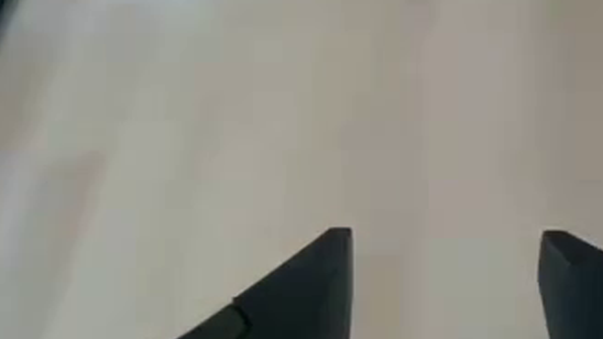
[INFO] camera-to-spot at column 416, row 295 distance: 198mm
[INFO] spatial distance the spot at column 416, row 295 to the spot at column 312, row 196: 57mm
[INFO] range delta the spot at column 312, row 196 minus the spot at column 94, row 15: -92mm
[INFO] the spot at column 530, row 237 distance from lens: 192mm
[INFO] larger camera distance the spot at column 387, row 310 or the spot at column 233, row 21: the spot at column 233, row 21
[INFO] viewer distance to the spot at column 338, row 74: 252mm
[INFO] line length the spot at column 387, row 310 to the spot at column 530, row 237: 54mm
